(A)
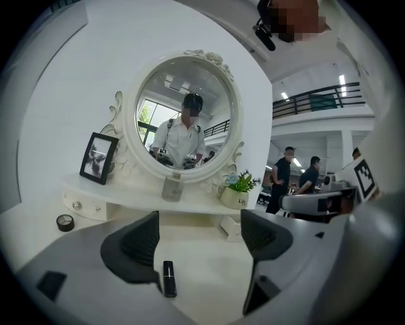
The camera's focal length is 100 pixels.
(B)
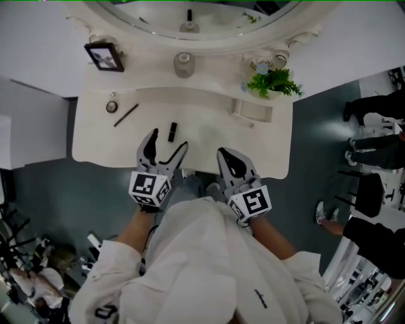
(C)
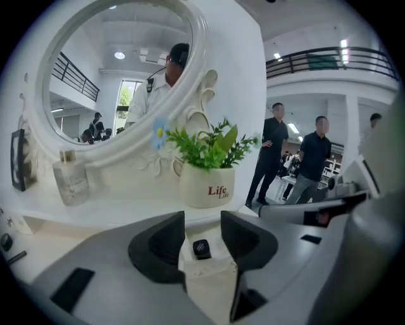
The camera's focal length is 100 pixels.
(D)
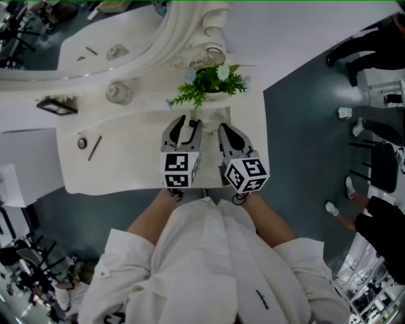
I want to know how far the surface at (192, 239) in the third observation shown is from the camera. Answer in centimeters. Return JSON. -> {"answer_cm": 13.6}
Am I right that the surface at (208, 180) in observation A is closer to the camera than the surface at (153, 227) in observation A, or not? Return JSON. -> {"answer": false}
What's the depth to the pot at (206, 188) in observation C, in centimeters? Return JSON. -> {"answer_cm": 16.3}
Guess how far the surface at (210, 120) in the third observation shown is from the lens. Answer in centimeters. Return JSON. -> {"answer_cm": 27.9}
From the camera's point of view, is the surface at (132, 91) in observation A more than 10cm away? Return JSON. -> {"answer": true}
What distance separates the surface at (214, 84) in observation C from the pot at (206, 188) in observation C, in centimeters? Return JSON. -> {"answer_cm": 27.5}
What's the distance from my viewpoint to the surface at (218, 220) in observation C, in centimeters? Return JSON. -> {"answer_cm": 16.2}
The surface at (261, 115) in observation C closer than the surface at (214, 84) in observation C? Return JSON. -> {"answer": false}
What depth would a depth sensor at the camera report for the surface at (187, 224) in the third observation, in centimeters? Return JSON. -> {"answer_cm": 13.8}
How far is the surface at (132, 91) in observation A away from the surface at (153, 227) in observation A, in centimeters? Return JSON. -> {"answer_cm": 42.9}
